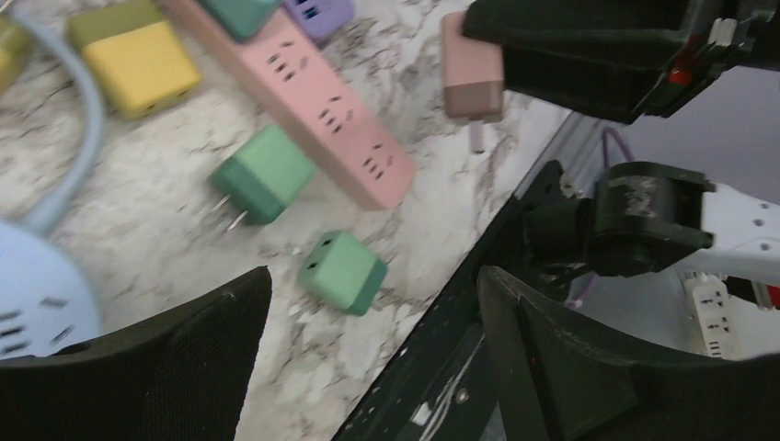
Q: If a point cloud filter discards everything beyond a cutoff distance, which of the round blue socket hub at (50, 312) or the teal plug at (342, 273) could survive while the other is cut? Answer in JSON.
A: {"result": "the round blue socket hub"}
Q: Which of the two gets the smaller horizontal pixel coordinate, the pink power strip at (277, 66) or the round blue socket hub at (50, 312)? Answer in JSON.
A: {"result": "the round blue socket hub"}
Q: If a scanner swept across the photo starting from its right edge, which would it reach first, the round blue socket hub at (50, 312) or the pink power strip at (277, 66)? Answer in JSON.
A: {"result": "the pink power strip"}
